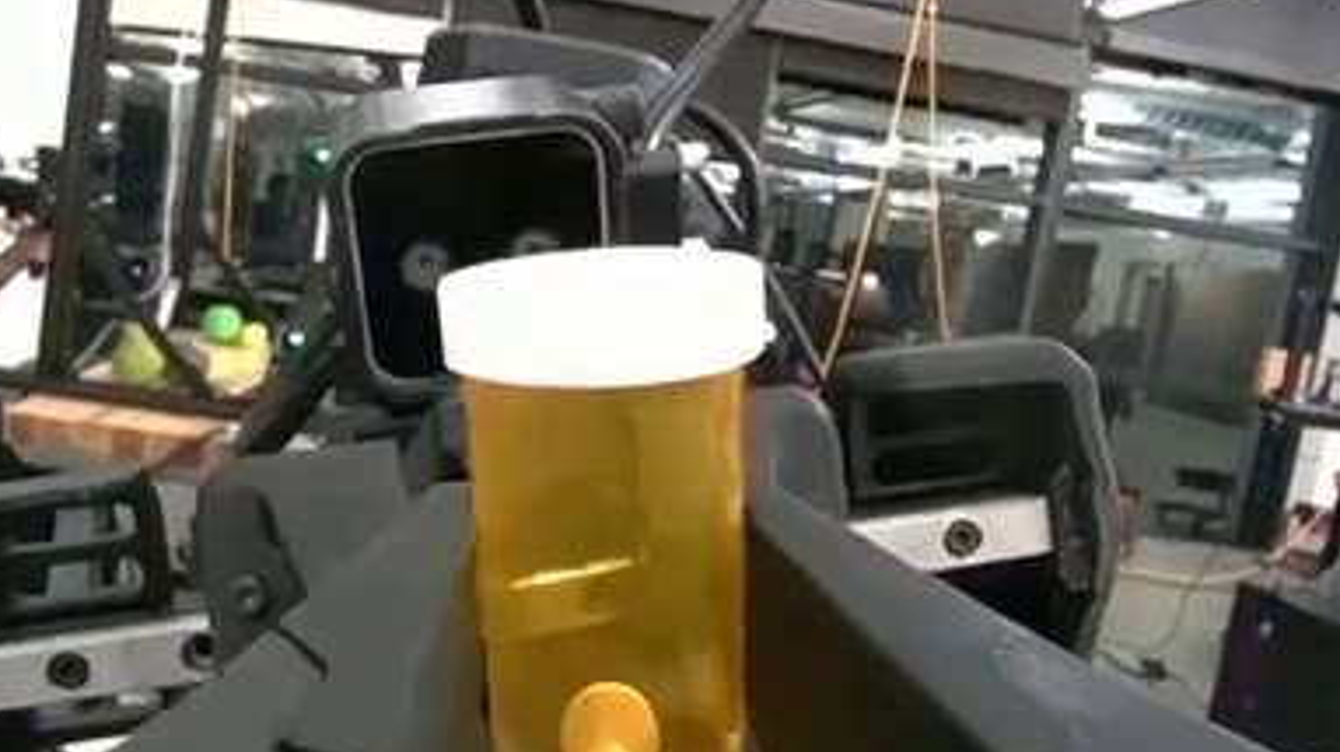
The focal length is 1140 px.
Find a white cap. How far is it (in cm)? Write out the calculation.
Location: (607, 320)
Endpoints: (443, 330), (764, 307)
Span in the image = √((764 − 443)² + (330 − 307)²) = 322 px
Physical span ≈ 2.5 cm
Depth = focal length × physical span / span in the image = 1140 × 2.5 / 322 = 8.9 cm
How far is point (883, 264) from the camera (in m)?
4.473
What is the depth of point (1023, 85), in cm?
440.0
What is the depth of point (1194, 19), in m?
4.457
